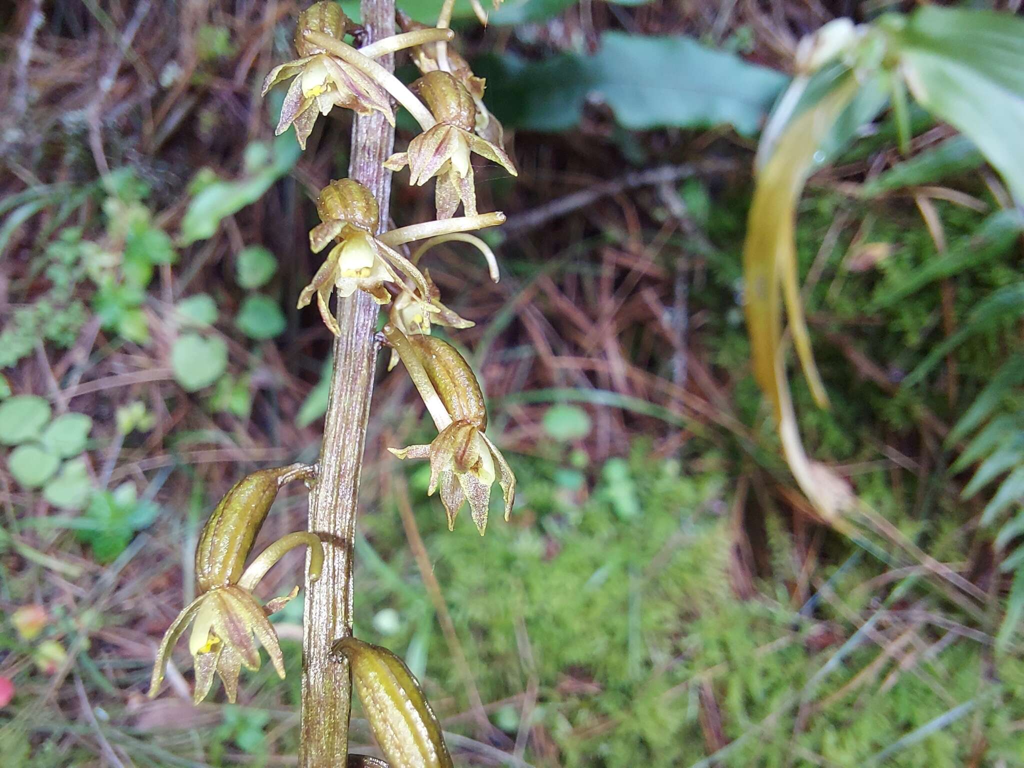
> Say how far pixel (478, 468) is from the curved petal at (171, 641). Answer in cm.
4.3 cm
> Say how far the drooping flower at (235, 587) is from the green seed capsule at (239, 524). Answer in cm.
0.8 cm
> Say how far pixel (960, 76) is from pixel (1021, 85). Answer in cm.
0.9 cm
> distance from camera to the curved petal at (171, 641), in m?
0.099 m
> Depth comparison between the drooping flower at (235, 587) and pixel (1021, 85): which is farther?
pixel (1021, 85)
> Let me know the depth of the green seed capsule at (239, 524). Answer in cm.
10.1 cm
